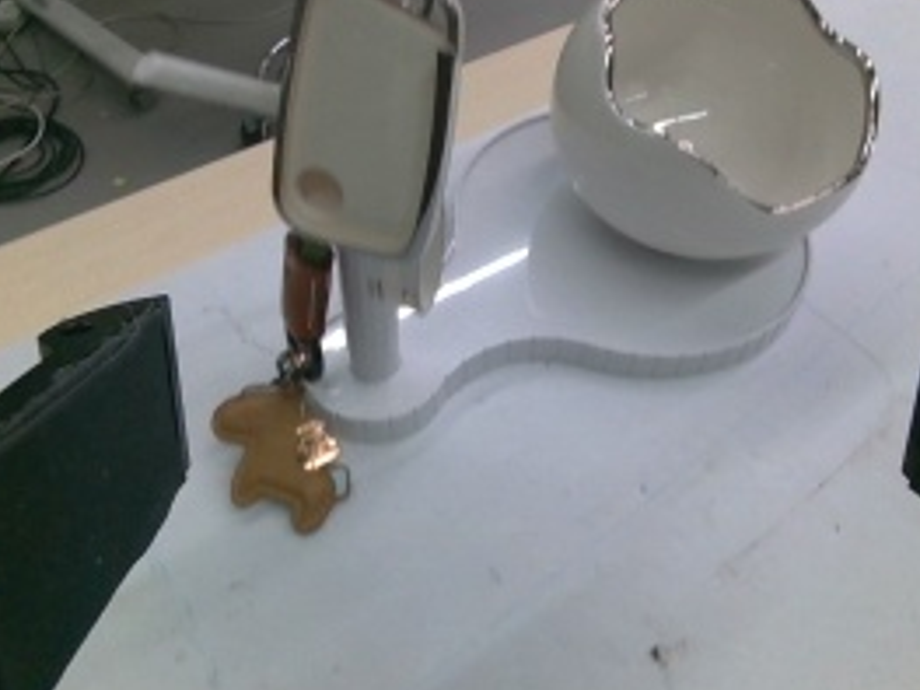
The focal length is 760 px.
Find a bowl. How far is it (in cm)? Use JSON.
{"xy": [718, 96], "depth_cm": 36.3}
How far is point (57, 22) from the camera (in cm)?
152.7
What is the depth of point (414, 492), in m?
0.276
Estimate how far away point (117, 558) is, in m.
0.076
